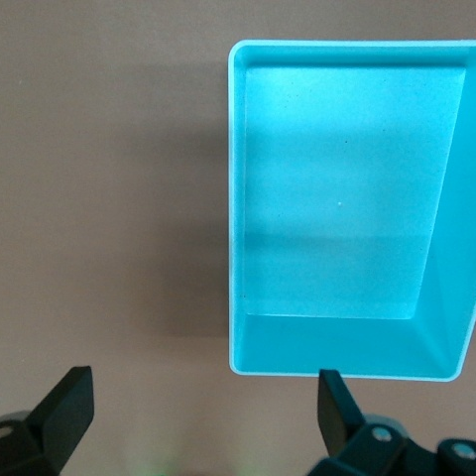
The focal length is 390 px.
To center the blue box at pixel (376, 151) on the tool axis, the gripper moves 16.5 cm to the right and 12.5 cm up.
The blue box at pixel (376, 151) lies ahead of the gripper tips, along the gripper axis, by 26.1 cm.
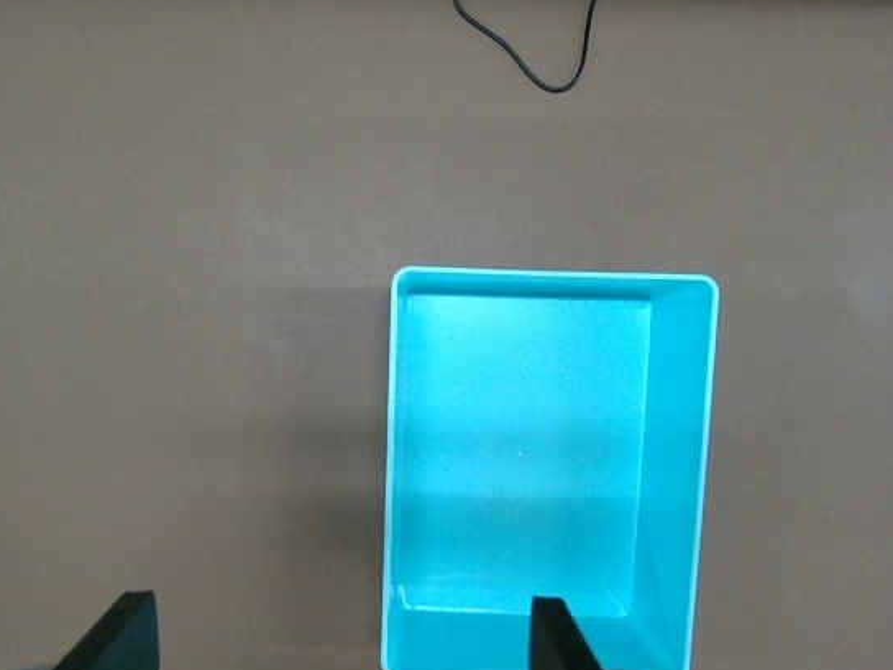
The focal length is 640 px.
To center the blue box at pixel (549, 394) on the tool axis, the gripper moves 15.7 cm to the right and 0.0 cm up.
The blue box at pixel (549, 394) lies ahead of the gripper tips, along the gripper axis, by 41.1 cm.
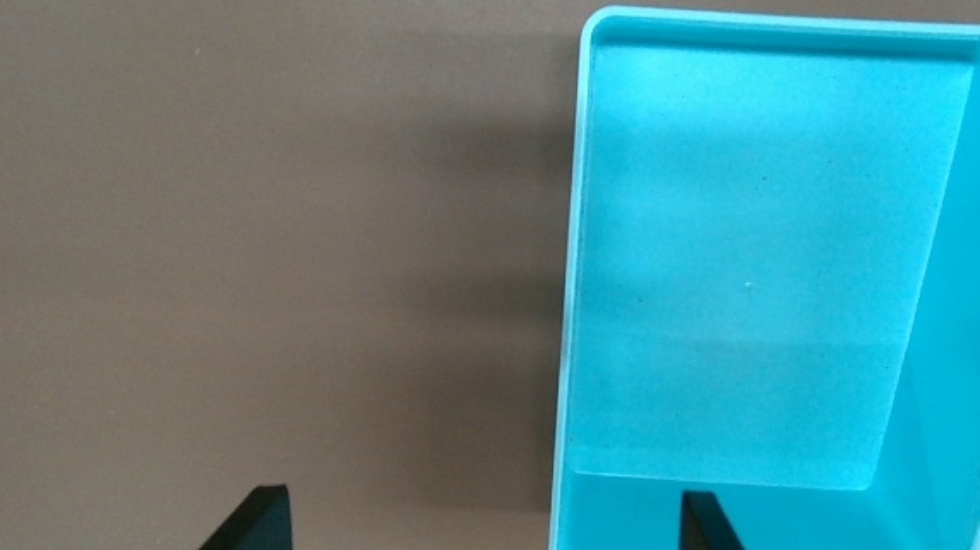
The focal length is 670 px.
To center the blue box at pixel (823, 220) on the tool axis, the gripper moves 19.2 cm to the right and 5.9 cm up.
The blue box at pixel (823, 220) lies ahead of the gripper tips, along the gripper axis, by 25.3 cm.
